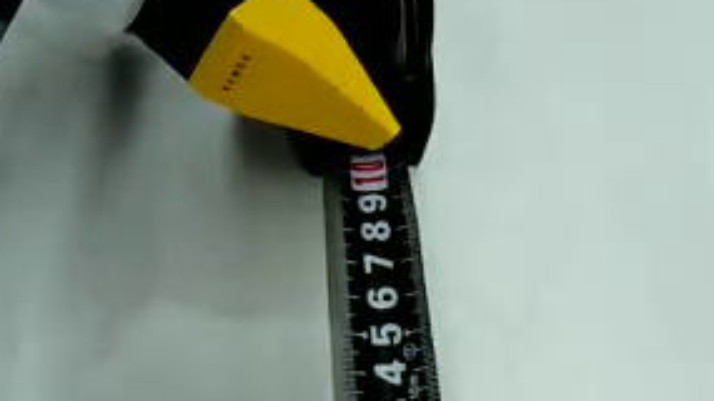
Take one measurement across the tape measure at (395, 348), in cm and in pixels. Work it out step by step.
Actual size: about 2.1 cm
Edge pixels: (339, 355), (431, 344)
Size in pixels = sqrt((431 - 339)^2 + (355 - 344)^2) = 93 px
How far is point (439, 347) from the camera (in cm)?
14.7
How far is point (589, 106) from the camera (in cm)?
18.0
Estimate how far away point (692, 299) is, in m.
0.149
